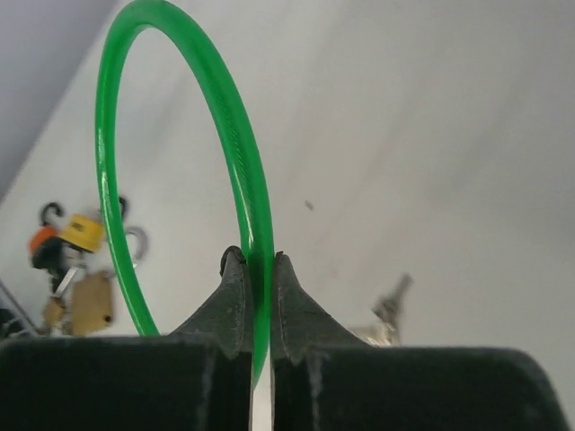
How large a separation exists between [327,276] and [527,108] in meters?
0.214

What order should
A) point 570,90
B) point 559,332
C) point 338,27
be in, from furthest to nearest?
point 338,27, point 570,90, point 559,332

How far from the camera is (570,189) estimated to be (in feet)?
0.964

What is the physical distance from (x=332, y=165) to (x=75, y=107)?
435mm

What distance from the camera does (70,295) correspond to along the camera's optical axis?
46.5 centimetres

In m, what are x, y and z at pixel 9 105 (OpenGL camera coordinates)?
(-0.446, 0.177, -0.594)

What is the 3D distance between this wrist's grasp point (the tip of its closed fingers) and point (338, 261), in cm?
20.6

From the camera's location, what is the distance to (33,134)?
2.100 feet

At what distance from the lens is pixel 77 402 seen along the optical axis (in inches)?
1.18

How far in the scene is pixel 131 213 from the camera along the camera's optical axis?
1.523 feet

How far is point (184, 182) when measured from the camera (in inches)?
17.47

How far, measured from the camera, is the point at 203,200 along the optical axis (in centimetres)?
42.5

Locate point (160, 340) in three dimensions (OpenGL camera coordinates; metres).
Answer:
(-0.011, -0.011, -0.034)

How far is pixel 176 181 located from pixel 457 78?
31.0cm

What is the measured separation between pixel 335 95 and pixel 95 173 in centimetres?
33.7

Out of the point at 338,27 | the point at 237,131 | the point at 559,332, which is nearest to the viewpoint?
the point at 237,131

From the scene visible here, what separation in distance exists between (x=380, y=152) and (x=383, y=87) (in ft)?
0.222

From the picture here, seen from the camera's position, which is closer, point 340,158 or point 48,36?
point 340,158

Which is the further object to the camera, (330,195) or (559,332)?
(330,195)

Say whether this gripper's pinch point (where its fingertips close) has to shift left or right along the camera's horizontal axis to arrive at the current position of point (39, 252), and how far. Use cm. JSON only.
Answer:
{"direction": "left", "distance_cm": 30.9}

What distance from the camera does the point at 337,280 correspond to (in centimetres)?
34.3

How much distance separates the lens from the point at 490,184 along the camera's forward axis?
316 millimetres

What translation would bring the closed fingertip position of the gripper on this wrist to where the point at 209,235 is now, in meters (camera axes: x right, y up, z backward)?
(-0.074, -0.005, -0.261)

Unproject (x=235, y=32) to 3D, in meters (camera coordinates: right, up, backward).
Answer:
(-0.065, 0.227, -0.477)

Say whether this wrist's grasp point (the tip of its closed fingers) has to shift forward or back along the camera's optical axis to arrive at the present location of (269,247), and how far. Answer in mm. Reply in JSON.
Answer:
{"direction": "back", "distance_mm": 19}

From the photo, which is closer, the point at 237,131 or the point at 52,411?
the point at 52,411

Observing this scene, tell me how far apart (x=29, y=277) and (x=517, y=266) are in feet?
1.872
